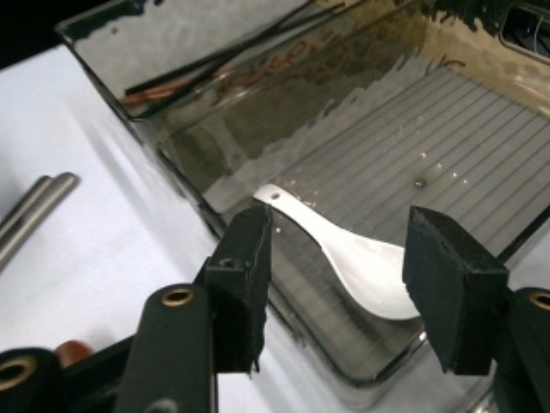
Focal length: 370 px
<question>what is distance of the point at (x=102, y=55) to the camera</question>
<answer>32 centimeters</answer>
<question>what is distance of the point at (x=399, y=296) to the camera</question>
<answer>18 centimeters</answer>
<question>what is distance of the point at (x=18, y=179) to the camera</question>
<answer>32 centimeters</answer>
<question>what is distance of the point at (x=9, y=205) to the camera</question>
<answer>30 centimeters</answer>
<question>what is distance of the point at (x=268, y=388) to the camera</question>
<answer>19 centimeters</answer>
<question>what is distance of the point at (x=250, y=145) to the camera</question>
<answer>24 centimeters</answer>
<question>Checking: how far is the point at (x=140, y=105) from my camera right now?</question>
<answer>34 centimeters</answer>
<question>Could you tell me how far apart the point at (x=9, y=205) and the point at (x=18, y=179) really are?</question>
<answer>3 centimeters</answer>
